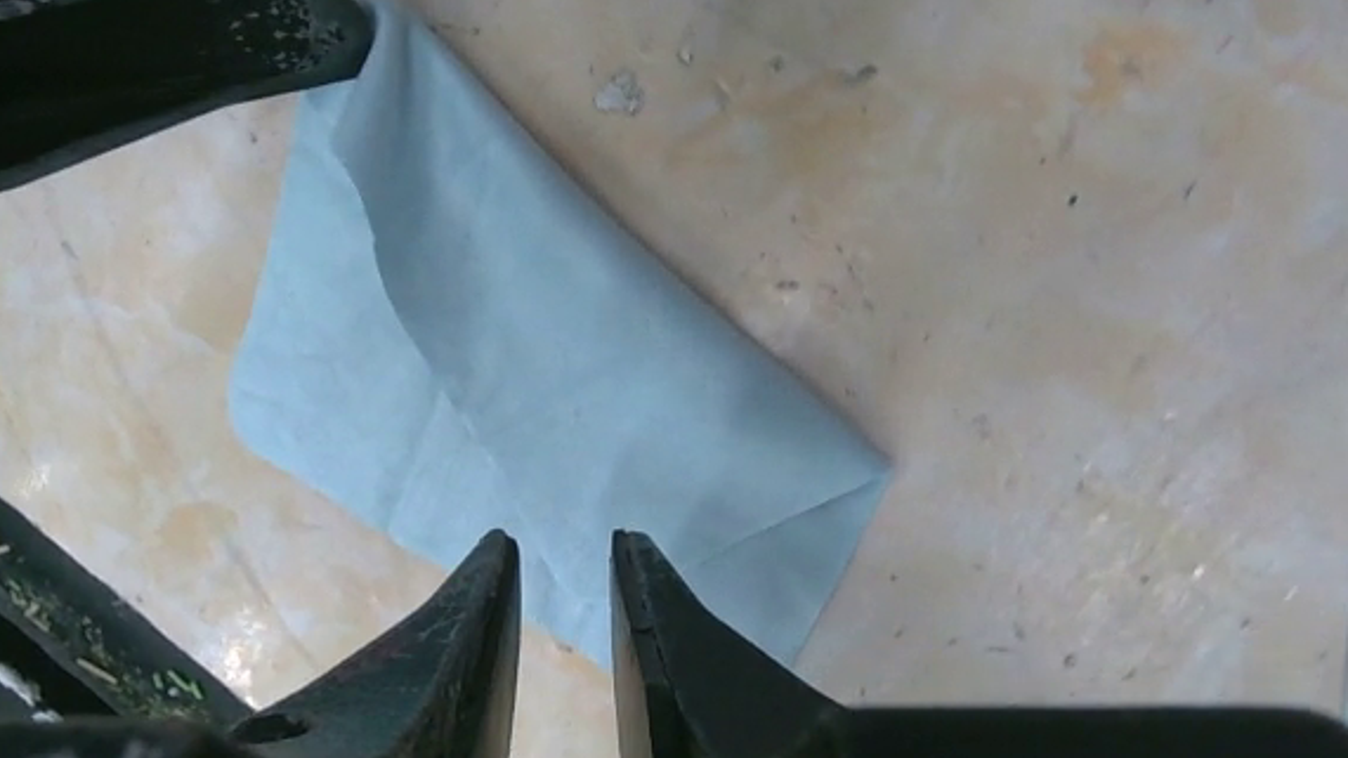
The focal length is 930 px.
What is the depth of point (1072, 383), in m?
0.155
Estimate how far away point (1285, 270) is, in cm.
14.3
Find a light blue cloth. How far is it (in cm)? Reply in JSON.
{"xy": [468, 360], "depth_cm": 19.1}
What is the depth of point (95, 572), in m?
0.233
